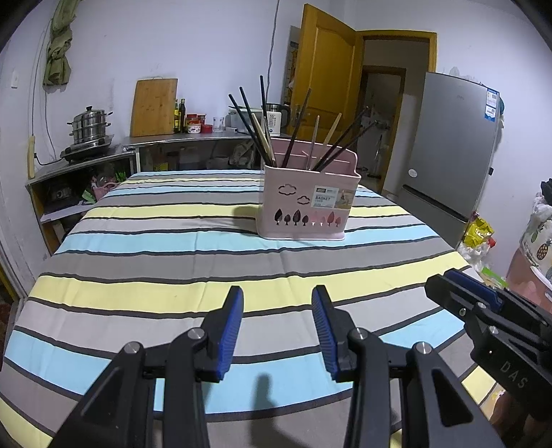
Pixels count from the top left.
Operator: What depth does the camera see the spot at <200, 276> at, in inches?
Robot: It's roughly 9.6in from the lens.
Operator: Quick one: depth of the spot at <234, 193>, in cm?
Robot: About 46.7cm from the camera.
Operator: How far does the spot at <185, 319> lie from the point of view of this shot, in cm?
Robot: Roughly 18.9cm from the viewpoint.
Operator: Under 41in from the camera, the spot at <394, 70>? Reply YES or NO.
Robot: NO
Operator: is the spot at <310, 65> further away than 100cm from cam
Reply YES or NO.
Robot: YES
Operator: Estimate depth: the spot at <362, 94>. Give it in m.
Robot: Somewhere near 3.017m.
